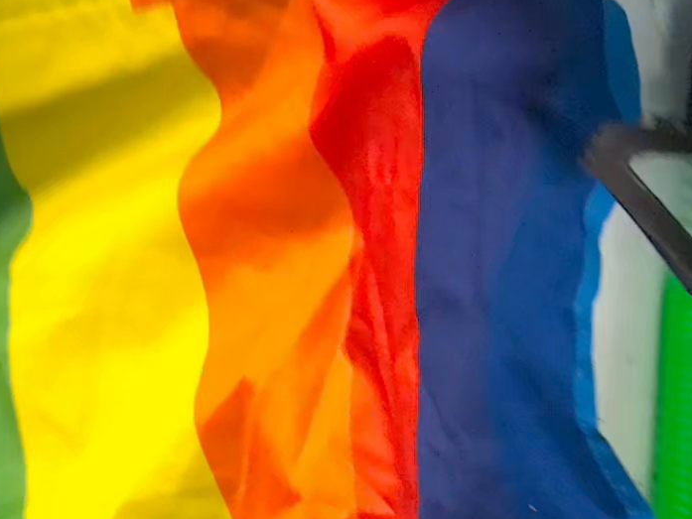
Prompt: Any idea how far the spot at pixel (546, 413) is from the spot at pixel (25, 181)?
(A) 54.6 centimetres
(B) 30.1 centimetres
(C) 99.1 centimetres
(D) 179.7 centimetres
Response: B

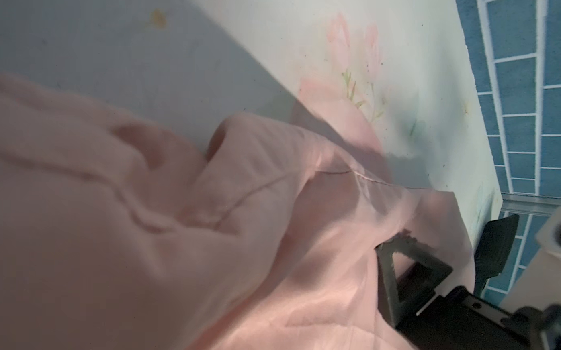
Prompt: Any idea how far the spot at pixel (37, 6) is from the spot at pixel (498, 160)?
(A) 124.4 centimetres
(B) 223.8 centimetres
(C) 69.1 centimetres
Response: C

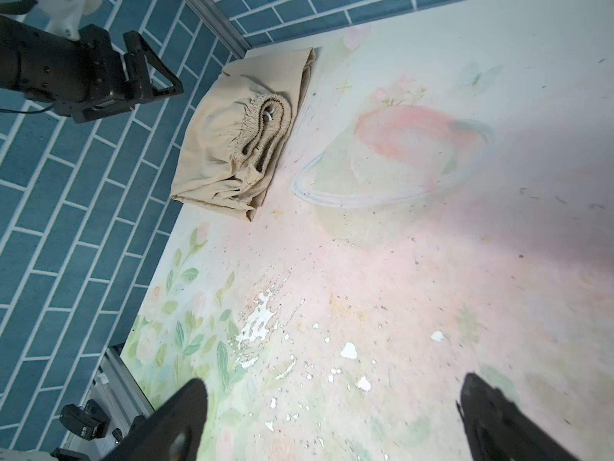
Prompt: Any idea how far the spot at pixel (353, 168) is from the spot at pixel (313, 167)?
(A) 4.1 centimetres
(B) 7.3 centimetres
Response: B

